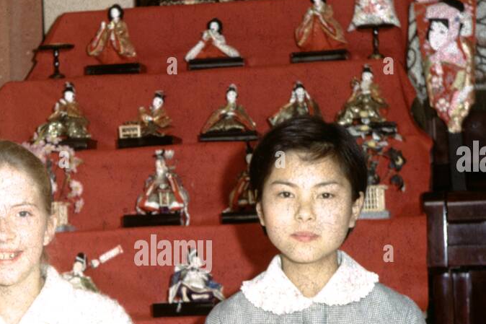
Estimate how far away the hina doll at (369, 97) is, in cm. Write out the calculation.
Edge pixels: (365, 65), (364, 137)
Real size ~ 22.3 cm
Size in pixels = sqrt((365 - 364)**2 + (137 - 65)**2) = 72 px
Focal length ~ 1120 px
Distance from the camera = focal length * real size / size in pixels = 1120 * 22.3 / 72 = 346.9 cm
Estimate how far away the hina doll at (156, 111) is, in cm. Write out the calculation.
Edge pixels: (157, 90), (157, 136)
Real size ~ 15.3 cm
Size in pixels = 136 - 90 = 46 px
Distance from the camera = focal length * real size / size in pixels = 1120 * 15.3 / 46 = 372.5 cm
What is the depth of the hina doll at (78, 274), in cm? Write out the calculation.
Edge pixels: (80, 252), (93, 291)
Real size ~ 11.5 cm
Size in pixels = sqrt((93 - 80)**2 + (291 - 252)**2) = 41 px
Distance from the camera = focal length * real size / size in pixels = 1120 * 11.5 / 41 = 314.1 cm
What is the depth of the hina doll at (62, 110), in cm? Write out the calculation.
Edge pixels: (68, 82), (69, 143)
Real size ~ 20.2 cm
Size in pixels = sqrt((69 - 68)**2 + (143 - 82)**2) = 61 px
Distance from the camera = focal length * real size / size in pixels = 1120 * 20.2 / 61 = 370.9 cm
